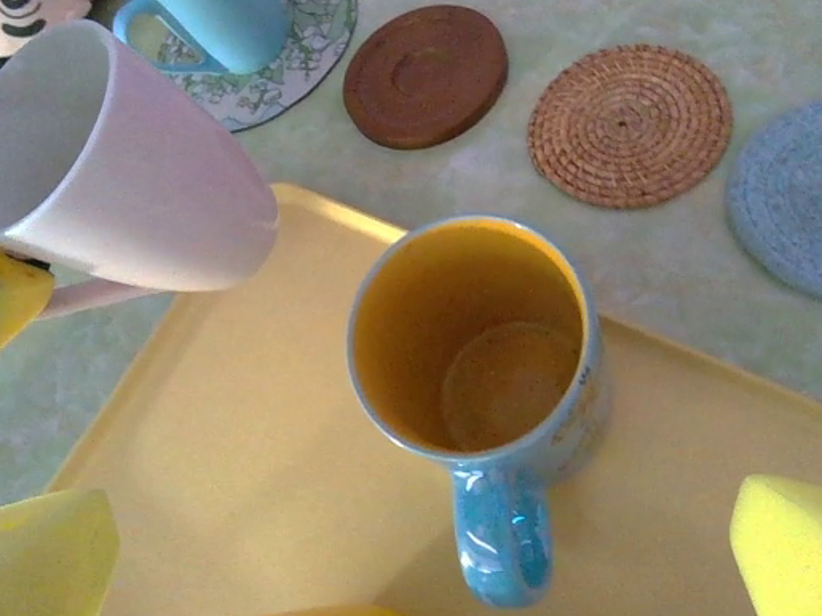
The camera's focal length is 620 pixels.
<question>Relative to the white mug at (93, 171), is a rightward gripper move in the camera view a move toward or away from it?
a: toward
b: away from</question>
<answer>b: away from</answer>
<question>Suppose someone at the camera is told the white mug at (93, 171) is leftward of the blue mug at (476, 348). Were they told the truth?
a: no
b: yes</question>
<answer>b: yes</answer>
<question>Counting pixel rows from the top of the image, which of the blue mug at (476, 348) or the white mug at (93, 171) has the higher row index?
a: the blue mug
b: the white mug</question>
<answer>a: the blue mug</answer>
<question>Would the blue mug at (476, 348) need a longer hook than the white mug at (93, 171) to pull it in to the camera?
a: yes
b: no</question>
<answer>a: yes</answer>
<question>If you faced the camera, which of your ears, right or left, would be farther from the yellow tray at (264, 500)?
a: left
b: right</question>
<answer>a: left</answer>
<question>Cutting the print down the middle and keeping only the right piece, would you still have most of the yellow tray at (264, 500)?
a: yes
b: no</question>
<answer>b: no</answer>
